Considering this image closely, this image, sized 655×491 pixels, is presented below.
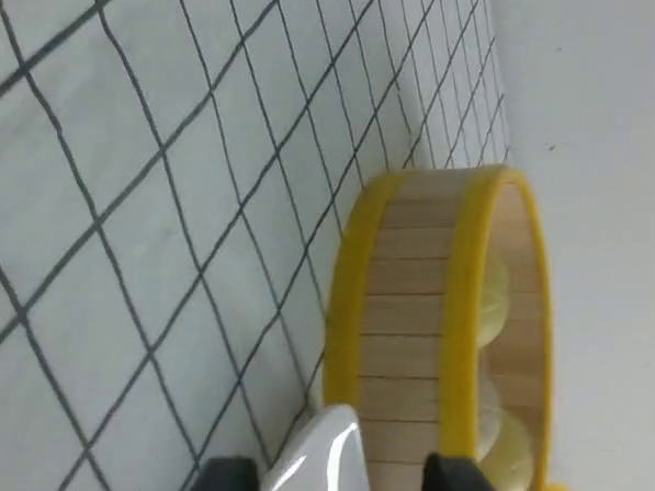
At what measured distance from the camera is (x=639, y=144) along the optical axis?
2.767 ft

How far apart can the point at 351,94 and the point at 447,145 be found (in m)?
0.177

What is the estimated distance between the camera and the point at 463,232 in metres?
0.432

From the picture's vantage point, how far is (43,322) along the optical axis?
0.803ft

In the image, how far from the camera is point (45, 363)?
0.245m

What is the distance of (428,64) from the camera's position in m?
0.595

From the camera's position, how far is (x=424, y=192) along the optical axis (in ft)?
1.523

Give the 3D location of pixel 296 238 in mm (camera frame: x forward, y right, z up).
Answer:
(398, -12, 3)

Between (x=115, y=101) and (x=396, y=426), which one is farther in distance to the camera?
(x=396, y=426)

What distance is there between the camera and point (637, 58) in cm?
80.8

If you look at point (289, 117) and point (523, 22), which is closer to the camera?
point (289, 117)

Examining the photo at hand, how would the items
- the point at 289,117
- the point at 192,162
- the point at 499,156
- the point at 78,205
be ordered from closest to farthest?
the point at 78,205, the point at 192,162, the point at 289,117, the point at 499,156

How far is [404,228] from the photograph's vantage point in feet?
1.464

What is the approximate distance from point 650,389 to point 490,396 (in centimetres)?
45.5

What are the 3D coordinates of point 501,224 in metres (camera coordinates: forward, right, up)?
(0.579, 0.101, 0.012)

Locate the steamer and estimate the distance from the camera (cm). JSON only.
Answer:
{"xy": [407, 321], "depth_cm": 42.2}

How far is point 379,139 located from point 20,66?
0.924 ft

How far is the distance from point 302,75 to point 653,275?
58.1 centimetres
